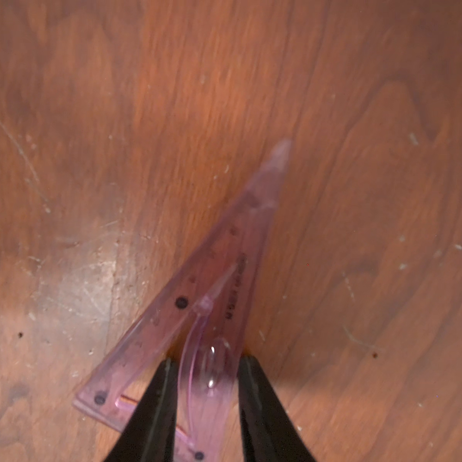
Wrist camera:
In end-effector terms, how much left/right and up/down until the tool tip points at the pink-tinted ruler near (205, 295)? 0.1 inches left, then 1.2 inches up
